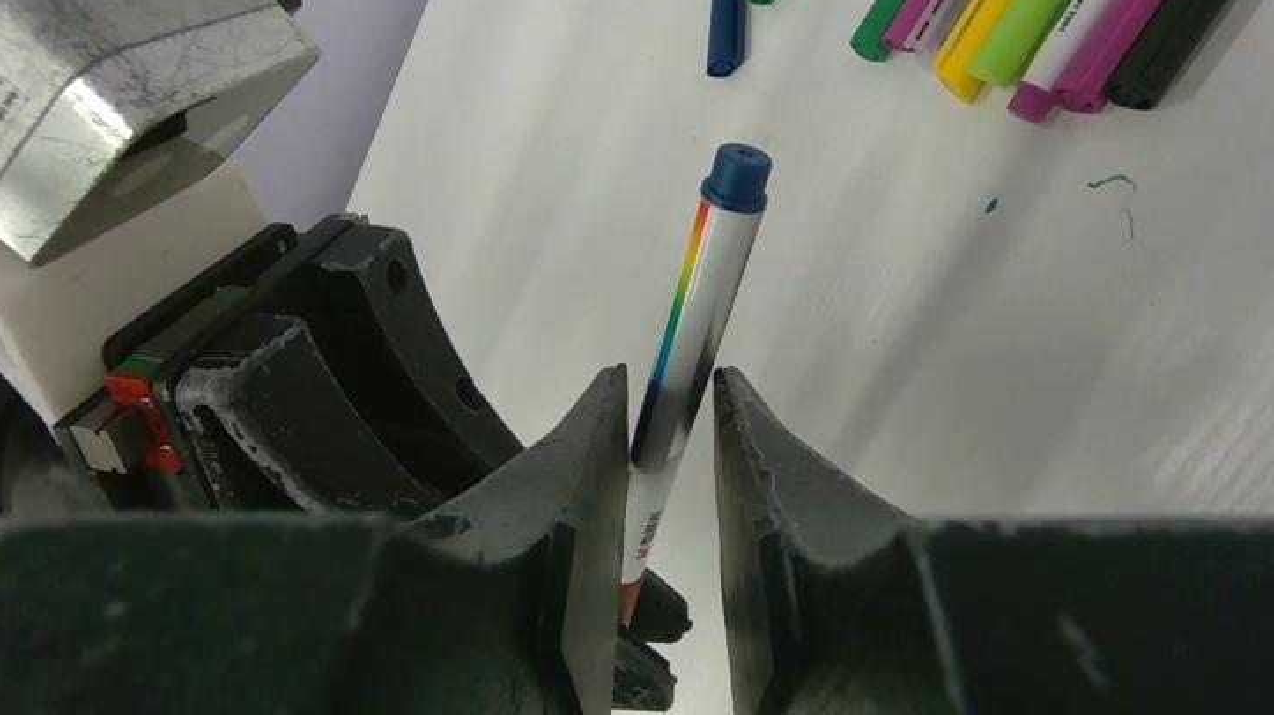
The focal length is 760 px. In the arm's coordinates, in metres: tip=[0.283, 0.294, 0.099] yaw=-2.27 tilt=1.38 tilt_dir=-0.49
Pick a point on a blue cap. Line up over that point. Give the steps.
Blue cap: at (740, 164)
Going straight down, the gripper lands at: (914, 444)
Gap right in the image ≈ 0.045 m (as if seen from straight overhead; perspective puts the point's pixel left of the landing spot)
Gap up in the image ≈ 0.016 m
Image right, in the arm's axes = (cos(yaw), sin(yaw)) = (cos(-2.27), sin(-2.27)) = (-0.644, -0.765)
Image up, in the arm's axes = (-sin(yaw), cos(yaw)) = (0.765, -0.644)
Move = gap right * image right + gap up * image up = 0.045 * (-0.644, -0.765) + 0.016 * (0.765, -0.644) = (-0.017, -0.045) m
New position = tip + move = (0.283, 0.294) + (-0.017, -0.045) = (0.266, 0.249) m
Length of the move = sqrt((-0.017)^2 + (-0.045)^2) = 0.048 m
Lined up before the move (within 0.02 m)? 0.048 >= 0.02, so no
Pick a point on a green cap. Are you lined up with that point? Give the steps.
Green cap: at (1031, 14)
Going straight down, the gripper lands at: (914, 444)
Gap right in the image ≈ 0.057 m
Gap up in the image ≈ 0.100 m
Image right, in the arm's axes = (cos(yaw), sin(yaw)) = (cos(-2.27), sin(-2.27)) = (-0.644, -0.765)
Image up, in the arm's axes = (-sin(yaw), cos(yaw)) = (0.765, -0.644)
Move = gap right * image right + gap up * image up = 0.057 * (-0.644, -0.765) + 0.100 * (0.765, -0.644) = (0.040, -0.108) m
New position = tip + move = (0.283, 0.294) + (0.040, -0.108) = (0.323, 0.186) m
Length of the move = sqrt(0.040^2 + (-0.108)^2) = 0.115 m
Lined up (within 0.02 m)? 0.115 >= 0.02, so no
